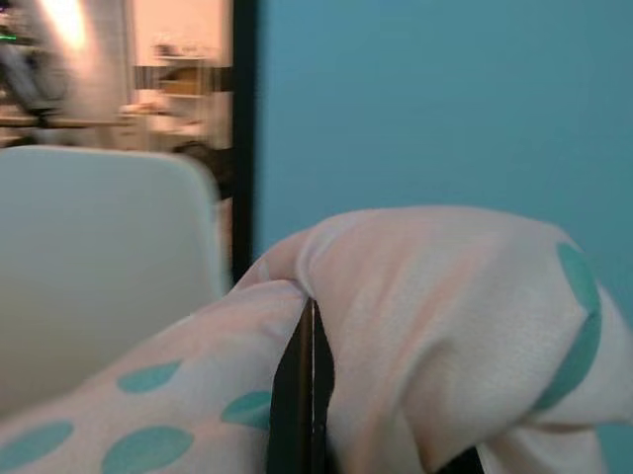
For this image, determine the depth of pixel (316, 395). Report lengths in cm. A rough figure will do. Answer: 7 cm.
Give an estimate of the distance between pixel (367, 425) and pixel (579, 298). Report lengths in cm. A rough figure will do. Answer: 4 cm.
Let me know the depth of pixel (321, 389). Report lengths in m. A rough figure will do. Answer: 0.07 m.
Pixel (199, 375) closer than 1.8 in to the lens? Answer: No.
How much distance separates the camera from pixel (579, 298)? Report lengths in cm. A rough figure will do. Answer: 7 cm.
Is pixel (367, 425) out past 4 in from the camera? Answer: No.
